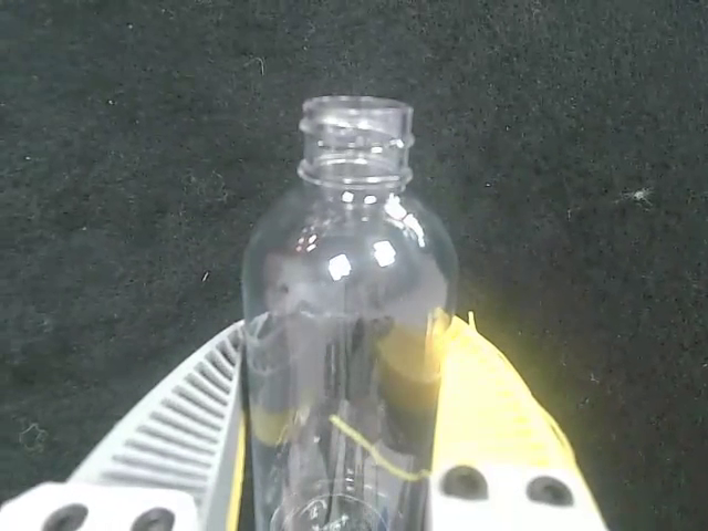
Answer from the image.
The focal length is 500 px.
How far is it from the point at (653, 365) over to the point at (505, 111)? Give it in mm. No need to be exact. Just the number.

122

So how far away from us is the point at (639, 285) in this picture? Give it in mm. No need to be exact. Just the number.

213

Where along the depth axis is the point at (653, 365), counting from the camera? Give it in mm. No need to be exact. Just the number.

209

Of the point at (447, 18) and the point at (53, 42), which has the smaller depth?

point at (53, 42)

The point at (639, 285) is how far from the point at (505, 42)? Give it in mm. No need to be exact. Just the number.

117

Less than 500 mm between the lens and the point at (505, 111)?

yes

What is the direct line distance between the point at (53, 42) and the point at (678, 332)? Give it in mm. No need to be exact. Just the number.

266

